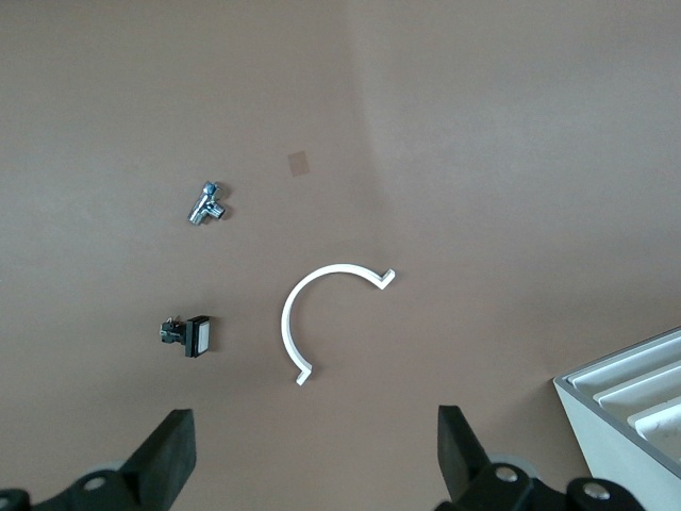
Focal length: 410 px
Does the end effector need a leftward or rightward shift to align with the white curved clip seen at (379, 281)? Answer in JSON.
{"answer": "right"}
What's the z-distance of the white curved clip seen at (379, 281) from the camera (m)? Answer in JSON.
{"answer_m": 0.545}
